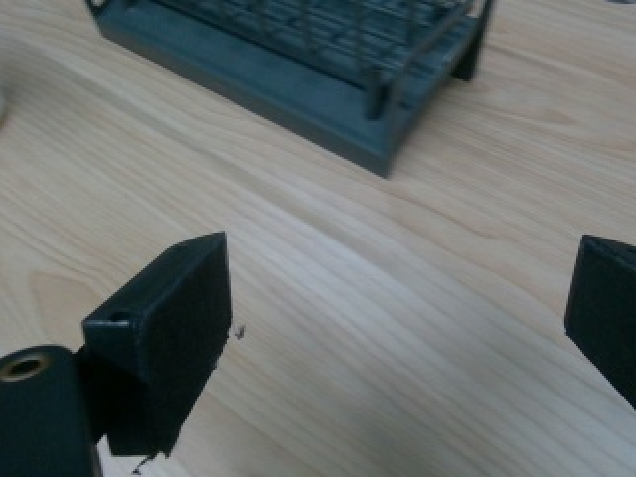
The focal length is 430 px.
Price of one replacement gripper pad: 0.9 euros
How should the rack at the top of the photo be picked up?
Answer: Grip it by a solid part of its frame and lift it slowly, keeping it level and not pulling on the thin bars.
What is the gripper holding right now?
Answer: Nothing, it's empty.
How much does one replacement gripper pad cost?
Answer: One replacement gripper pad costs 0.9 euros.
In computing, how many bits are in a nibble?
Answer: Four bits
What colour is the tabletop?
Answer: The tabletop is a light, pale wood colour.
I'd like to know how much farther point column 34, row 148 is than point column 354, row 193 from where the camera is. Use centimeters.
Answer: 3.6 centimetres
